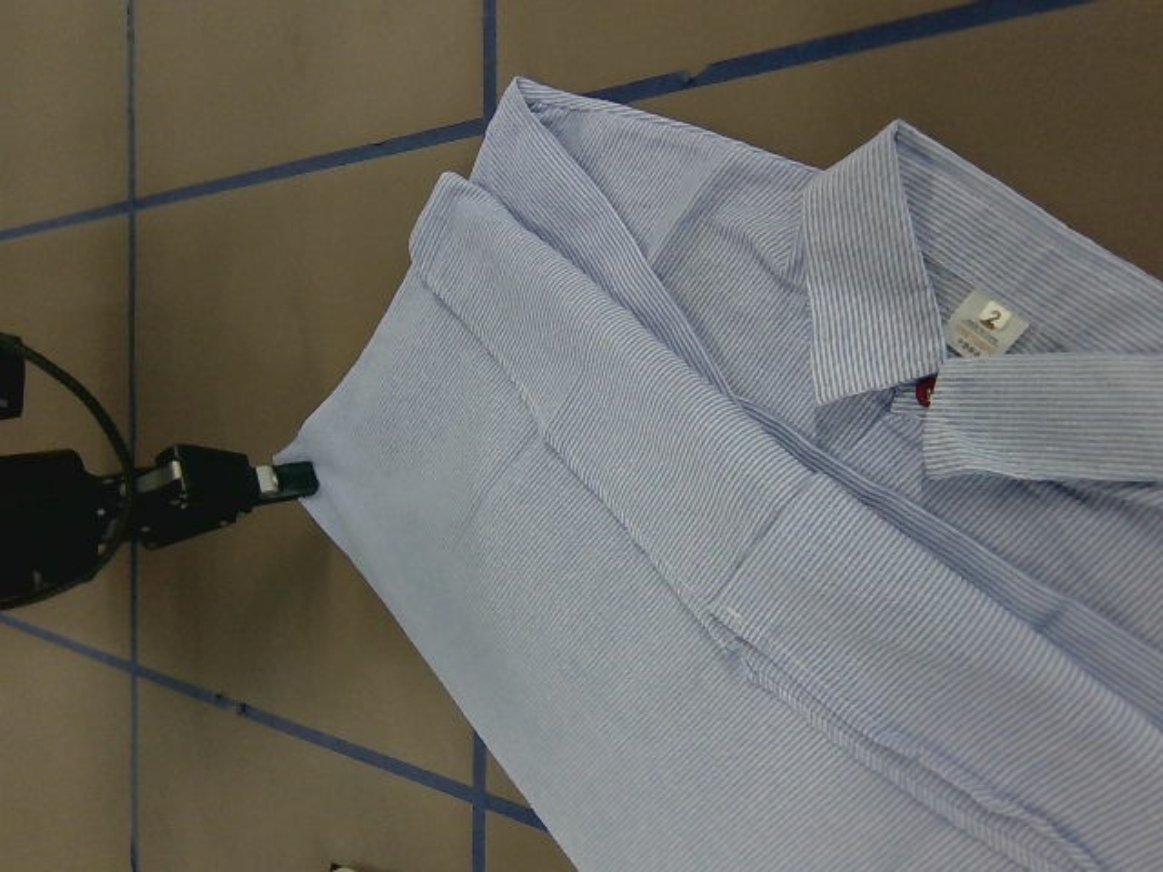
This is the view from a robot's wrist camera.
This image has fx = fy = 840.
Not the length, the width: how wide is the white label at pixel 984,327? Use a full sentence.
The true width of the white label at pixel 984,327 is 2.4 cm.
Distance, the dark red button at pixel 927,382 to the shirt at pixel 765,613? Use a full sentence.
A straight line from the dark red button at pixel 927,382 to the shirt at pixel 765,613 would be 12.0 cm long.
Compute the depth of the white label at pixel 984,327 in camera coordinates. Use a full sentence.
The distance from the camera to the white label at pixel 984,327 comes out to 33.4 cm.
